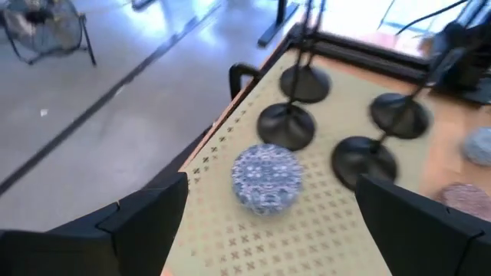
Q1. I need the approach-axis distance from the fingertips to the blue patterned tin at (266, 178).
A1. Approximately 10 centimeters

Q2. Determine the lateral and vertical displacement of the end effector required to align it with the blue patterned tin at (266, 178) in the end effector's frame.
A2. Right: 1 centimeter, down: 5 centimeters

